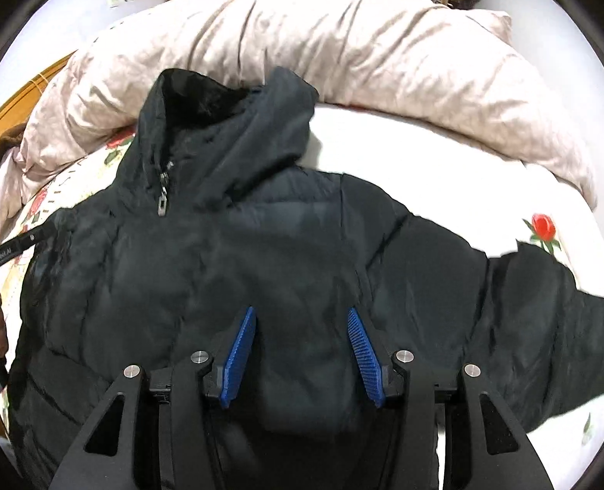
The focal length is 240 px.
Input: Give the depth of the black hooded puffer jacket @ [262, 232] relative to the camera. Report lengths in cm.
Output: It's 16.0 centimetres away.
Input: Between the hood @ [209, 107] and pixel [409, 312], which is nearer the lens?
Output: That would be pixel [409, 312].
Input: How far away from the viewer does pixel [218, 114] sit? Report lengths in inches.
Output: 12.7 inches from the camera.
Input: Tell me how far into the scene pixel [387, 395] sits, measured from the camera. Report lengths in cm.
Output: Maybe 5.9 centimetres.
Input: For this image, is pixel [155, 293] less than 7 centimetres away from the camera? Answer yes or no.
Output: no
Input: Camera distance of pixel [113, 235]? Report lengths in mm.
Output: Depth: 162 millimetres.
